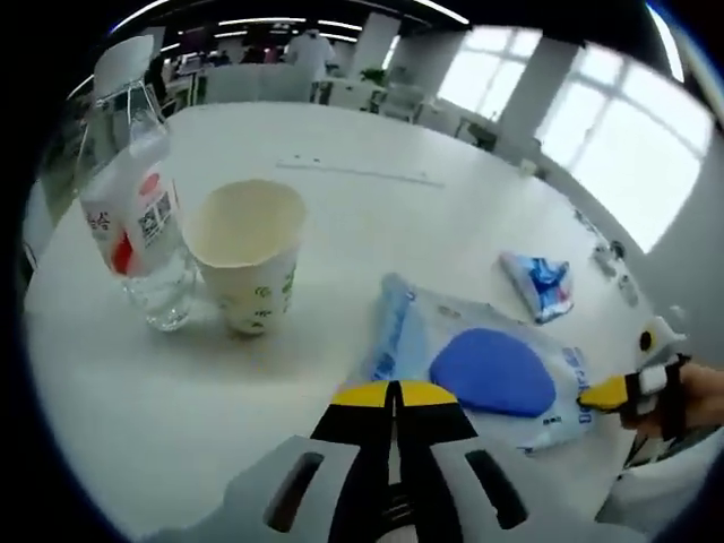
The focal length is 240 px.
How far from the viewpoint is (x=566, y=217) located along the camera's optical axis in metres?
0.767

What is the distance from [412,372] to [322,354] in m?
0.060

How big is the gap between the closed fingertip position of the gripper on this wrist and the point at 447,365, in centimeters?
4.9

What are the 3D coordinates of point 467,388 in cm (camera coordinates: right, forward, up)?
(5.3, 13.7, -7.0)

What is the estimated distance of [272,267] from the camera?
3.85 inches

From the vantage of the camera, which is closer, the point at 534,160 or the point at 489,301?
the point at 489,301

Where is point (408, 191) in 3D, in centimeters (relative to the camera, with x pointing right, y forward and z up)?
(3.6, 35.1, 13.4)

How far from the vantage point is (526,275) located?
25.1cm

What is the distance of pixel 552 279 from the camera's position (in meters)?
0.273

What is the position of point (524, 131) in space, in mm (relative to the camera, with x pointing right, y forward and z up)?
(833, 1064, 882)

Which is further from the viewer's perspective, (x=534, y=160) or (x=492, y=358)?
(x=534, y=160)

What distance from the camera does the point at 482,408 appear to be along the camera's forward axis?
0.433 ft

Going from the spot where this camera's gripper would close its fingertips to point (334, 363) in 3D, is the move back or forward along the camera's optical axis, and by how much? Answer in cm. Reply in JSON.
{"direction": "forward", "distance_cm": 2.5}

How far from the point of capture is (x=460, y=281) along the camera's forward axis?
0.247 meters

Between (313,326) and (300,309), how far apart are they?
0.67 inches

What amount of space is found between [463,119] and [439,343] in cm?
322.3

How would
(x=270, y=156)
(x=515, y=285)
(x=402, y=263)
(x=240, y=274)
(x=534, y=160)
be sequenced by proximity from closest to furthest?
(x=240, y=274), (x=402, y=263), (x=515, y=285), (x=270, y=156), (x=534, y=160)

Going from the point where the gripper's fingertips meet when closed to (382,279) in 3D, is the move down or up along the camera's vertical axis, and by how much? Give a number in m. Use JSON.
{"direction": "up", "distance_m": 0.050}

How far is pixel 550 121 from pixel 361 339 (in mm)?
2961

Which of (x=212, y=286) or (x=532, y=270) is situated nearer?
(x=212, y=286)

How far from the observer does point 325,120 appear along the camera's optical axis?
0.525 metres

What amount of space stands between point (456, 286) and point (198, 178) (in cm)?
35.4

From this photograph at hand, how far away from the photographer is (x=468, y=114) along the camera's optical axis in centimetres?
270.1

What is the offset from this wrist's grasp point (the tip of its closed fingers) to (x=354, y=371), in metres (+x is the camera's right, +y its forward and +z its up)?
(-0.018, 0.025, -0.011)

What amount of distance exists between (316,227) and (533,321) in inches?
10.48

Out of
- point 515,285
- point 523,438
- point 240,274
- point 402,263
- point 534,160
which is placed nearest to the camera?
point 240,274

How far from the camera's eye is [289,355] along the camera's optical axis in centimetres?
14.3
